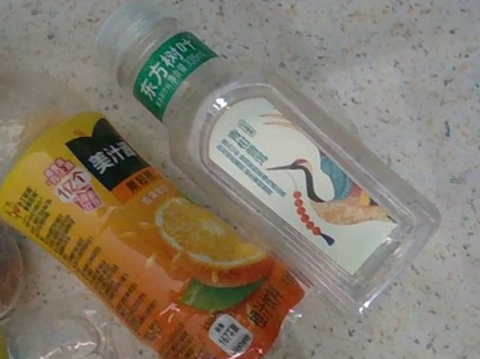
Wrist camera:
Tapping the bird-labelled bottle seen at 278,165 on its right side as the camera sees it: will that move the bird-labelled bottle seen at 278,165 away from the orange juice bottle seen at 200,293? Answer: no
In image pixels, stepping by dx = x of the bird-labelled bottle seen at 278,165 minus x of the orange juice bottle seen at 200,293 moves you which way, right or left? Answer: right
